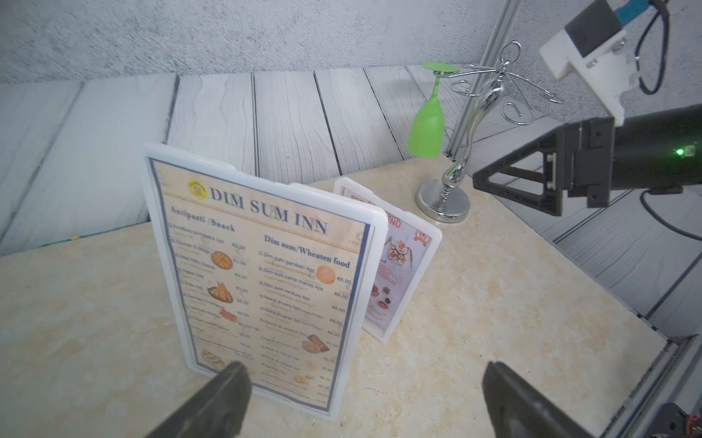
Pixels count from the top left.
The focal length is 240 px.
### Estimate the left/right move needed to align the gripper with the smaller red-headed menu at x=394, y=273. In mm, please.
right by 50 millimetres

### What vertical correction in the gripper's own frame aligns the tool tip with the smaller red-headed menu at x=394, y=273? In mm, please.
down by 117 millimetres

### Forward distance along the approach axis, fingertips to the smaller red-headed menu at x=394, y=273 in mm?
about 222 millimetres

